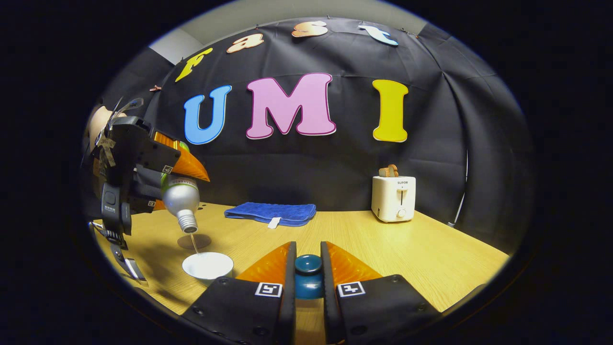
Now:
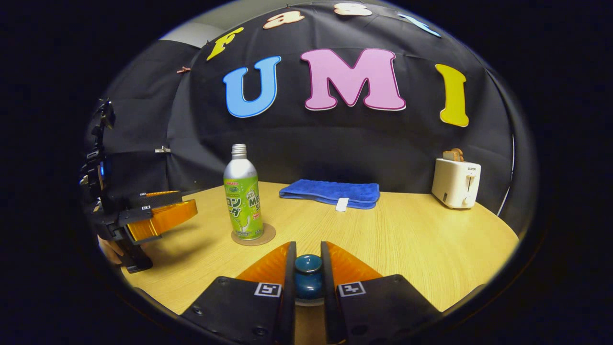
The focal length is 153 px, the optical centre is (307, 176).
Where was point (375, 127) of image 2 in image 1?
[307, 152]
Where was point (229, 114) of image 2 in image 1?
[186, 140]
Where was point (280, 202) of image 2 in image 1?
[223, 222]
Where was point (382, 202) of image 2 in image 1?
[315, 220]
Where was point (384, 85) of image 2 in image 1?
[316, 110]
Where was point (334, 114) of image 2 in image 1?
[271, 142]
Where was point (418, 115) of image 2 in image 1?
[349, 136]
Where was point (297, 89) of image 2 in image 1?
[242, 117]
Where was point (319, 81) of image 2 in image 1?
[259, 111]
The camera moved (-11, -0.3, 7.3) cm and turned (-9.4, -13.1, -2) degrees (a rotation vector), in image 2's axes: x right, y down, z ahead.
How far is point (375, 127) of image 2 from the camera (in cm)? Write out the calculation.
Match in image 1: (307, 152)
Lens distortion: too large to triangulate
Depth ≈ 50.7 cm
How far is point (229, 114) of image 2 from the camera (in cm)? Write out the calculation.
Match in image 1: (186, 140)
Lens distortion: too large to triangulate
Depth ≈ 66.1 cm
